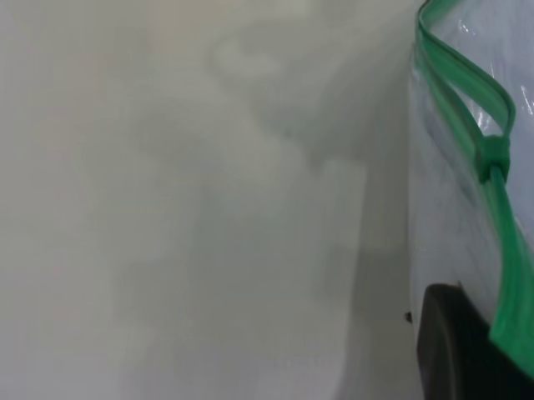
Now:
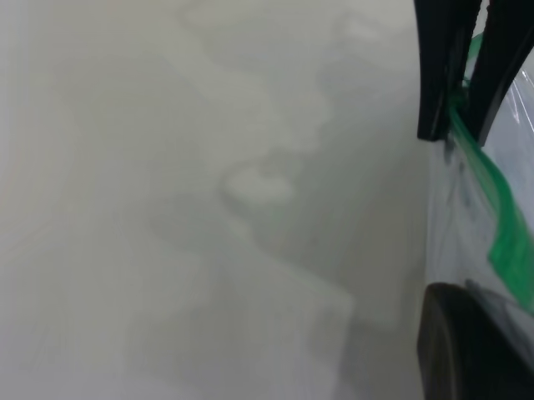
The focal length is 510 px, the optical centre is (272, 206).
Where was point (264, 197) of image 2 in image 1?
[222, 103]
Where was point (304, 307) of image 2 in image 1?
[273, 218]
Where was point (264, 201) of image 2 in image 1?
[223, 108]
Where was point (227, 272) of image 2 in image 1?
[188, 188]
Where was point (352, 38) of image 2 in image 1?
out of view
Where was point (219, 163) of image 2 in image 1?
[168, 70]
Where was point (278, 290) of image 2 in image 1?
[244, 203]
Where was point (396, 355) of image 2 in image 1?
[372, 257]
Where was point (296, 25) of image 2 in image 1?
out of view
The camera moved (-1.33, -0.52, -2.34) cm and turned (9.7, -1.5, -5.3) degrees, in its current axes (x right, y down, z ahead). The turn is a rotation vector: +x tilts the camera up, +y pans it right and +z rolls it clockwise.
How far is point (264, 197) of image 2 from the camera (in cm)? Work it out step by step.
Match in image 1: (222, 103)
Lens distortion: small
With the camera's turn undone = (222, 103) rotated by (-9.7, 1.5, 5.3) degrees = (242, 187)
Shift in x = 242 - 264 = -22 px
Pixels from centre = 242 - 272 = -30 px
Depth = (focal length * move right - pixels from centre * move ahead) / shift = (510 * (-1.33) - (-30) * (-2.34)) / (-22) = (-678.3 - 70.2) / (-22) = -748.5 / (-22) = 34.0 cm
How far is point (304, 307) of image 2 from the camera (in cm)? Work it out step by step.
Match in image 1: (273, 218)
Lens distortion: small
With the camera's turn undone = (273, 218) rotated by (-9.7, 1.5, 5.3) degrees = (281, 306)
Shift in x = 281 - 304 = -23 px
Pixels from centre = 281 - 272 = 9 px
Depth = (focal length * move right - pixels from centre * move ahead) / shift = (510 * (-1.33) - 9 * (-2.34)) / (-23) = (-678.3 - (-21.06)) / (-23) = -657.24 / (-23) = 28.6 cm
